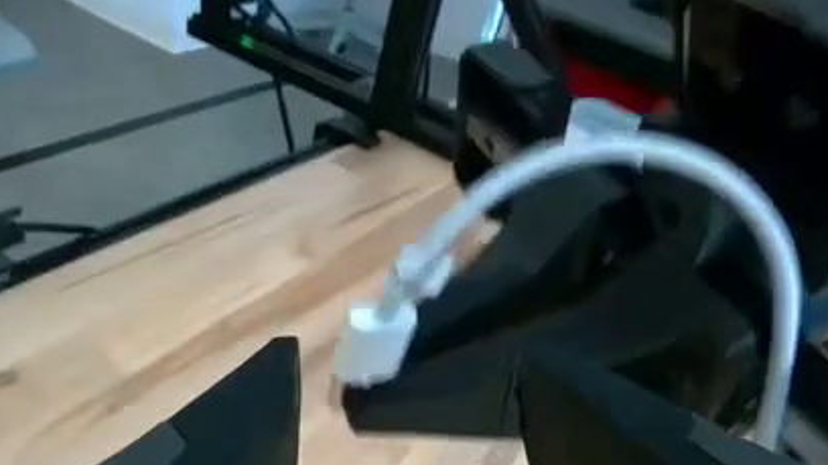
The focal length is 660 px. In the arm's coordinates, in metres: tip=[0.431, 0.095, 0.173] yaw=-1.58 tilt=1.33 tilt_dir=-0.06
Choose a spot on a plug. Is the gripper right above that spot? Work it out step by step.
Plug: pixel (376, 342)
Going straight down, the gripper lands: below the image
Offset right in the image ≈ -0.002 m
Offset up in the image ≈ 0.023 m
Image right, in the arm's axes = (cos(yaw), sin(yaw)) = (cos(-1.58), sin(-1.58)) = (-0.009, -1.000)
Image up, in the arm's axes = (-sin(yaw), cos(yaw)) = (1.000, -0.009)
Move = offset right × image right + offset up × image up = -0.002 × (-0.009, -1.000) + 0.023 × (1.000, -0.009) = (0.023, 0.002) m
Goal = tip + move = (0.431, 0.095) + (0.023, 0.002) = (0.454, 0.097) m
Distance to move = √(0.023² + 0.002²) = 0.023 m
Lined up (within 0.02 m)? 0.023 ≥ 0.02, so no
